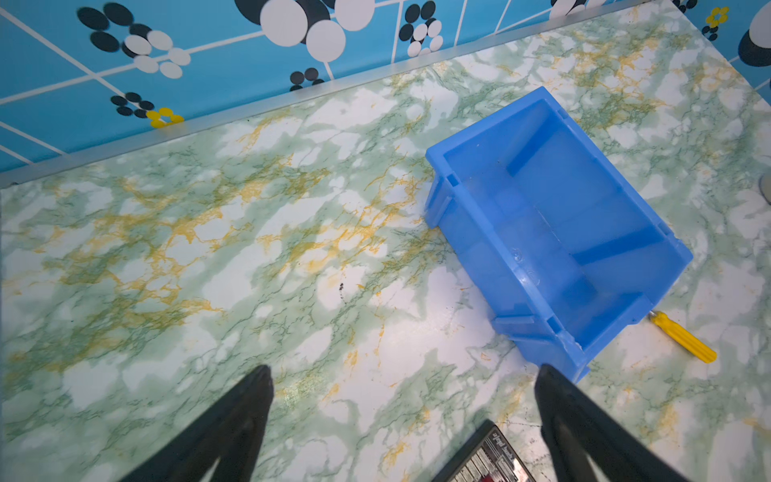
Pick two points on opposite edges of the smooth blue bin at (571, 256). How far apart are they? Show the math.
Physical size: about 25.1 cm
Opposite edges: (454, 134), (625, 326)
Size in pixels = sqrt((625 - 454)^2 + (326 - 134)^2) = 257 px
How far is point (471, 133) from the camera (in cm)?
25.9
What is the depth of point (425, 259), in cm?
32.8
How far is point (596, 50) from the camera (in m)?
0.483
